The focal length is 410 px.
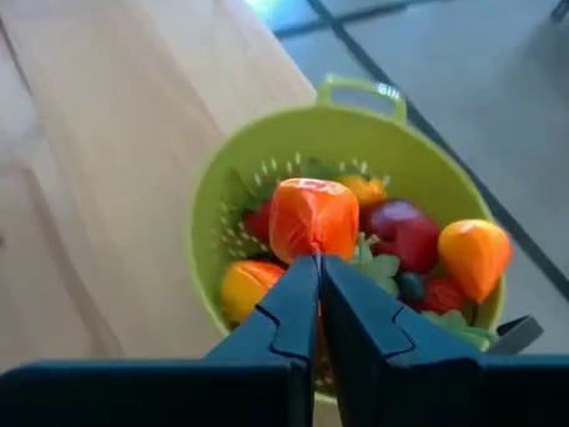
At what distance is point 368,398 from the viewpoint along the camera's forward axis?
0.071 meters

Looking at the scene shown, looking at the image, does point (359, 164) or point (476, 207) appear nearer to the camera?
point (476, 207)

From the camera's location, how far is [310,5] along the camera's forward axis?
6.554ft

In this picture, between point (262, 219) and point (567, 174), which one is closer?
point (262, 219)

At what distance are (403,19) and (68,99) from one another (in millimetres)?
2174

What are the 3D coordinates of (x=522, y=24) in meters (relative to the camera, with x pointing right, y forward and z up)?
(1.362, 2.295, 1.083)

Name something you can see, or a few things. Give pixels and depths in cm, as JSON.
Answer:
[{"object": "orange fruit", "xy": [315, 217], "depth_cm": 11.8}]

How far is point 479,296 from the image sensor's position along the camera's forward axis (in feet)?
0.593

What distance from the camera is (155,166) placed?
26.8cm

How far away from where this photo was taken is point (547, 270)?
1.526 metres

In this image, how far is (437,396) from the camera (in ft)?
0.153

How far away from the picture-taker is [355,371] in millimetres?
78

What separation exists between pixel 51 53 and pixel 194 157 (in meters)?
0.138

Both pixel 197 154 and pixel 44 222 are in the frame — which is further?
pixel 44 222

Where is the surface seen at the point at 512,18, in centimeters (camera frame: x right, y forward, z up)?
(130.9, 230.3, 112.2)

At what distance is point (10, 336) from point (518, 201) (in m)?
1.780

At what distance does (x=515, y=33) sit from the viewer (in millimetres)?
2238

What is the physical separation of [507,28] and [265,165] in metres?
2.580
